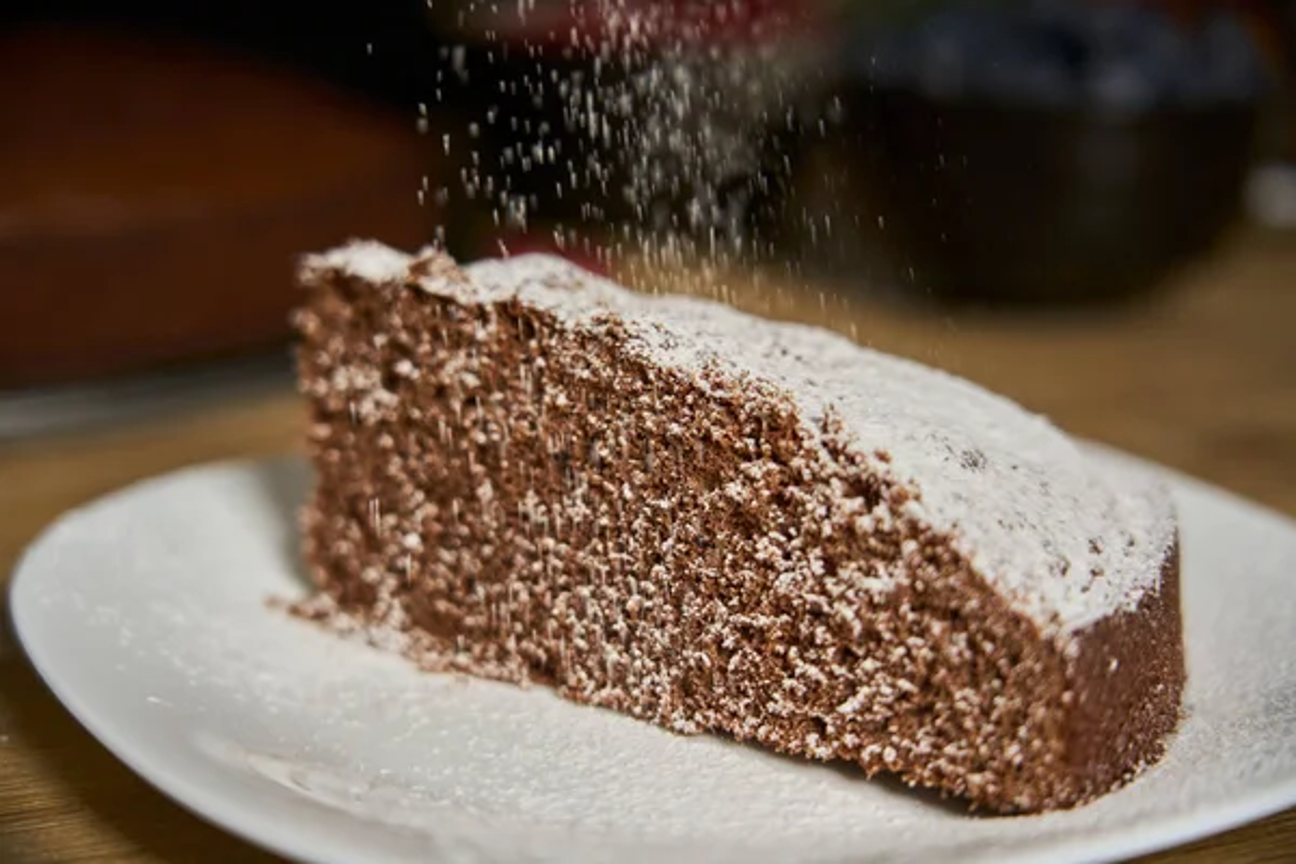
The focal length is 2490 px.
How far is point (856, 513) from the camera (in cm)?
41.4
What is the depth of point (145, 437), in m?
0.628
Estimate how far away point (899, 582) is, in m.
0.410
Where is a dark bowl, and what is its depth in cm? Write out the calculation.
Pixel: (1018, 195)
Edge pixels: (793, 208), (1238, 191)
Apparent size = √((1238 − 793)² + (208 − 191)²) = 445 px
Physical size ≈ 13.0 cm
Distance = focal length × physical size ÷ apparent size = 2490 × 13.0 ÷ 445 = 72.7 cm
